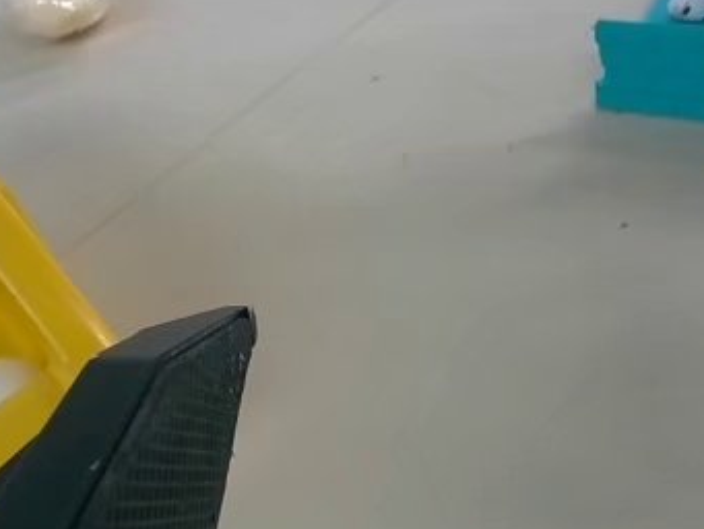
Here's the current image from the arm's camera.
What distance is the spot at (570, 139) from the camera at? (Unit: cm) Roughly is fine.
29 cm
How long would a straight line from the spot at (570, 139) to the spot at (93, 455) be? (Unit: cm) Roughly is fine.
25 cm
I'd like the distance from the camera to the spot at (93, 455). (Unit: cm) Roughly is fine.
7 cm
